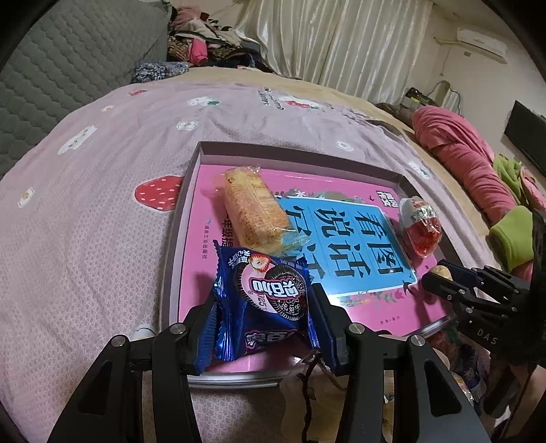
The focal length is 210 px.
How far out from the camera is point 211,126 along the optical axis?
11.47 inches

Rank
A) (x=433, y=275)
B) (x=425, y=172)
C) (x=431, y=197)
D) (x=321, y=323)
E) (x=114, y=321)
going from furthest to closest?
(x=425, y=172)
(x=431, y=197)
(x=433, y=275)
(x=114, y=321)
(x=321, y=323)

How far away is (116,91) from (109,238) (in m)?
0.610

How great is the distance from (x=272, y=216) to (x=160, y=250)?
9.4 centimetres

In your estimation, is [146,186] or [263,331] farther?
[146,186]

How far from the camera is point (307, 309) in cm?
10.1

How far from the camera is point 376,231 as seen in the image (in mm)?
220

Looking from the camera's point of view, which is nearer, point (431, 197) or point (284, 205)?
point (284, 205)

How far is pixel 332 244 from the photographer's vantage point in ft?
0.630

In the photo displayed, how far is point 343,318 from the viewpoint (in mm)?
81

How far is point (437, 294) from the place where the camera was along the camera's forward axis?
0.491 ft

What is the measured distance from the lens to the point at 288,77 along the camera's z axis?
174.8 cm

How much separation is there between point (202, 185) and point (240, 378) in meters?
0.180

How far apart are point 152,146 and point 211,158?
96 mm

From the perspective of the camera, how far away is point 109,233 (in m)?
0.145

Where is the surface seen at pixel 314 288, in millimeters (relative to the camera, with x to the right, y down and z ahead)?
(23, 28, 103)

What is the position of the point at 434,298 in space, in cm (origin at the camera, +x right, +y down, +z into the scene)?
(18.1, 7.2, 17.1)

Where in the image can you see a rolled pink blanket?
(457, 159)
